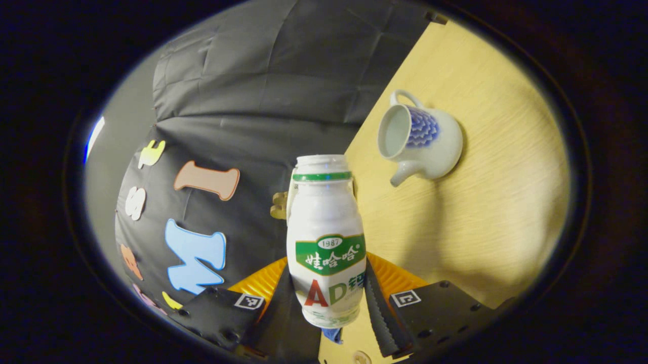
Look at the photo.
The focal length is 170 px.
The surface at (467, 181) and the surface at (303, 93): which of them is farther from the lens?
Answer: The surface at (303, 93) is more distant.
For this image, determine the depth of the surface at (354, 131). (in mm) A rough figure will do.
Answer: About 734 mm.
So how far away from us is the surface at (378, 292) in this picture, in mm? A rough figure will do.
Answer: It's about 73 mm away.
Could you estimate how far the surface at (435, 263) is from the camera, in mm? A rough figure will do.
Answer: Roughly 147 mm from the viewpoint.
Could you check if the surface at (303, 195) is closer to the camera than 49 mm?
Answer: no
